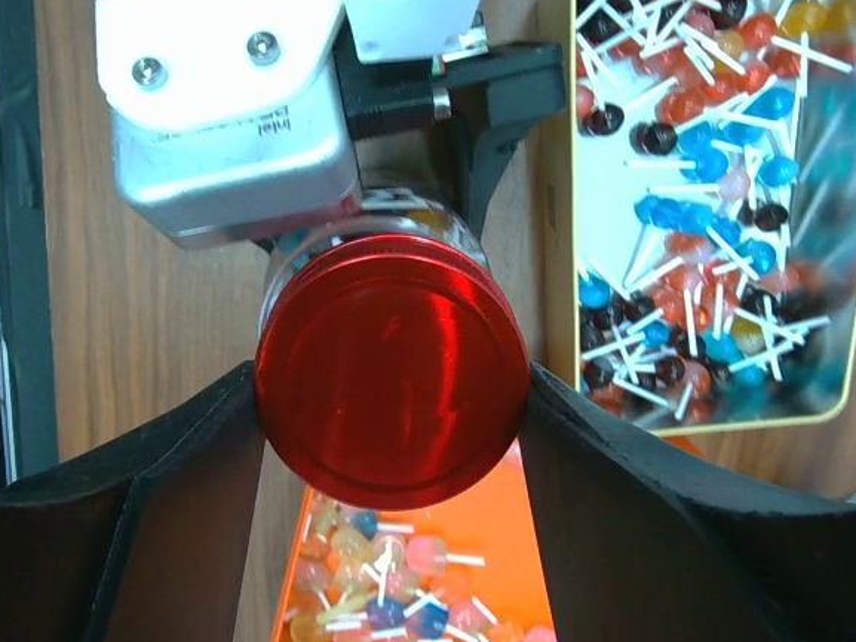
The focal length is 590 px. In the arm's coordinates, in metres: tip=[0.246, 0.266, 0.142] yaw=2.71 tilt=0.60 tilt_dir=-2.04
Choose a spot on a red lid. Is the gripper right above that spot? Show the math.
Red lid: at (393, 372)
Where the gripper would land: (392, 374)
Offset right in the picture ≈ 0.000 m
Offset up in the picture ≈ 0.010 m
Picture right, in the arm's axes = (cos(yaw), sin(yaw)) = (cos(2.71), sin(2.71)) = (-0.908, 0.418)
Picture up, in the arm's axes = (-sin(yaw), cos(yaw)) = (-0.418, -0.908)
Move = offset right × picture right + offset up × picture up = 0.000 × (-0.908, 0.418) + 0.010 × (-0.418, -0.908) = (-0.004, -0.009) m
Goal = tip + move = (0.246, 0.266) + (-0.004, -0.009) = (0.242, 0.257) m
Distance to move = √((-0.004)² + (-0.009)²) = 0.010 m
Lined up (within 0.02 m)? 0.010 < 0.02, so yes
